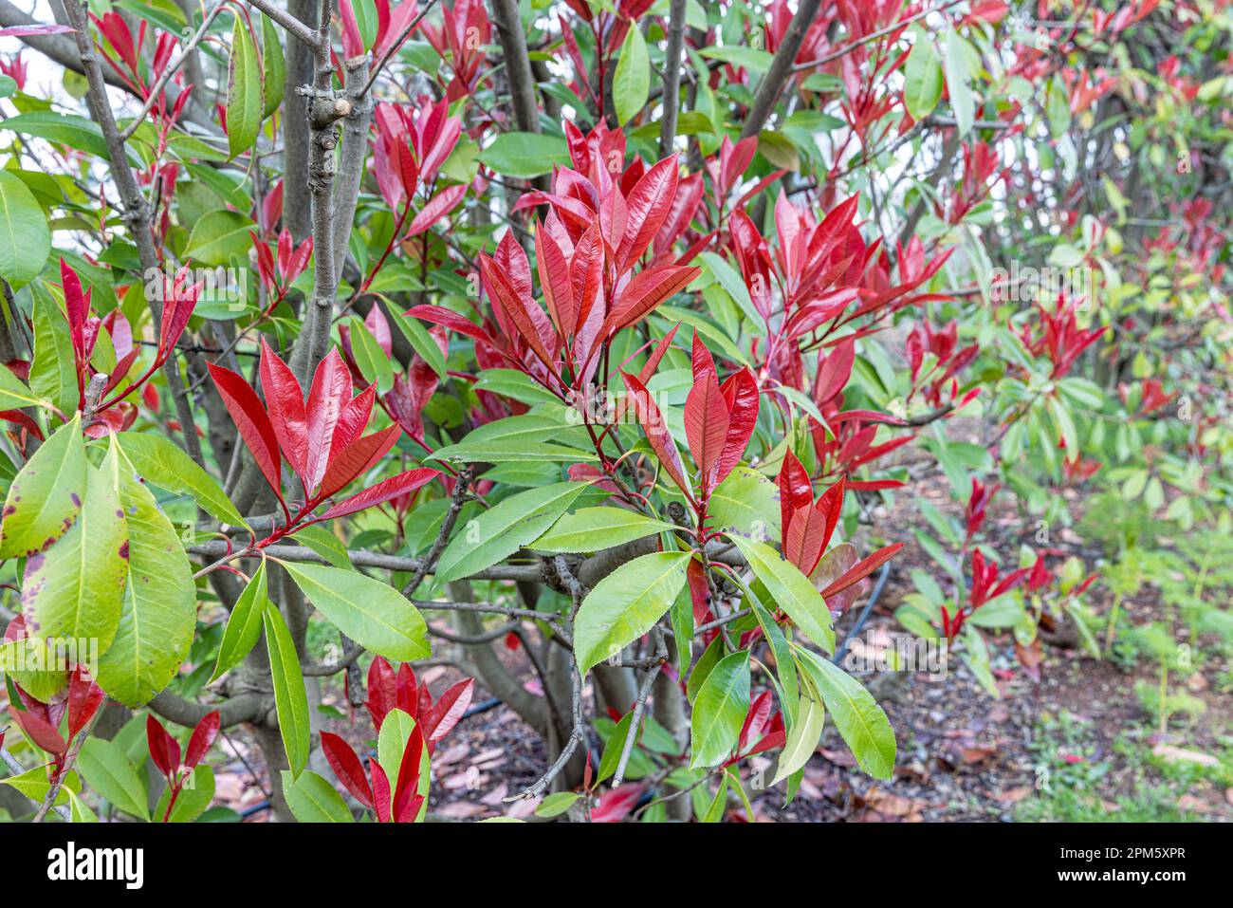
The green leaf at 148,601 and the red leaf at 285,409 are 12 cm apart.
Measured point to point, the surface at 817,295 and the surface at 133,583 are 47 cm apart.
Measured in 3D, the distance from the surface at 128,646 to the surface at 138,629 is 1 cm.
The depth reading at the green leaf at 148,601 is 50 cm.
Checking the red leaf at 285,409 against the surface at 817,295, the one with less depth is the red leaf at 285,409.
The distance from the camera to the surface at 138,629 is 50 cm.
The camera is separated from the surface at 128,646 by 50 cm.
